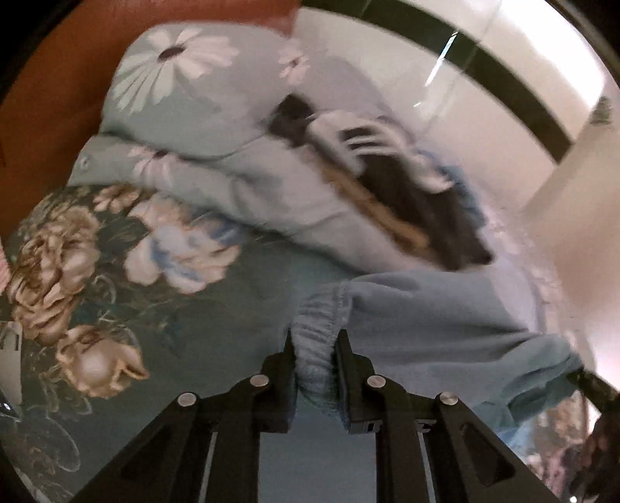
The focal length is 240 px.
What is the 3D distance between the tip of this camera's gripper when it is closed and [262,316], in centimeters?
14.8

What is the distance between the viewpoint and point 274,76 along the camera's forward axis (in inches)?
14.85

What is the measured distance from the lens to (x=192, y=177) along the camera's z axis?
289 mm

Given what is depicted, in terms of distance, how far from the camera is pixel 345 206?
30.8cm

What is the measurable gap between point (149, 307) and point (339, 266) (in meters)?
0.257

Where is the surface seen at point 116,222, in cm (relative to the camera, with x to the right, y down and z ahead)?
(-28.4, -7.2, 25.5)

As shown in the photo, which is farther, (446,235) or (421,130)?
(421,130)

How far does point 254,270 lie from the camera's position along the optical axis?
297 mm

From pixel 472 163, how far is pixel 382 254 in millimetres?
1481

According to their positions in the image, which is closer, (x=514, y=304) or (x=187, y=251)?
(x=187, y=251)

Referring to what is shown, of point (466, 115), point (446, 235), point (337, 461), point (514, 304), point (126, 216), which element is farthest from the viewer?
point (466, 115)

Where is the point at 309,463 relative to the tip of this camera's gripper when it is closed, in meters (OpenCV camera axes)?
(-0.003, 0.157, 0.053)

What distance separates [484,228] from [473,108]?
102.4 cm

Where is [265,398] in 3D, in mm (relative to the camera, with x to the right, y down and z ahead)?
(-16, 42, 71)

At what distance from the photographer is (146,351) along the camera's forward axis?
0.196 m

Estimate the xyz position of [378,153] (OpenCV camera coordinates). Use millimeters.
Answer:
(95, -173, 308)

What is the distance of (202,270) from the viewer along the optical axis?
10.75 inches

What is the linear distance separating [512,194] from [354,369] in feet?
6.320

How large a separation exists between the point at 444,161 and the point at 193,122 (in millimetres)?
501

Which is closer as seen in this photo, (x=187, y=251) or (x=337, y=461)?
(x=337, y=461)

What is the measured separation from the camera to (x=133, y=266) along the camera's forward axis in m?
0.238

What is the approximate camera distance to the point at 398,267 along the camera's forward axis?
0.325 metres

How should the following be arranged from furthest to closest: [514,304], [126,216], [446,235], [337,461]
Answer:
1. [514,304]
2. [446,235]
3. [126,216]
4. [337,461]

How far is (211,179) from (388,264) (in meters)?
0.275

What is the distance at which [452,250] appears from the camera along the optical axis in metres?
0.344

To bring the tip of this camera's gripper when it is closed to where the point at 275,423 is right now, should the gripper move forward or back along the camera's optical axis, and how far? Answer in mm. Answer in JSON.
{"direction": "back", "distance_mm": 68}

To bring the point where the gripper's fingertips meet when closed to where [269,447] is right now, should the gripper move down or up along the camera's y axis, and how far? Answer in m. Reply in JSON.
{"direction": "down", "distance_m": 0.135}
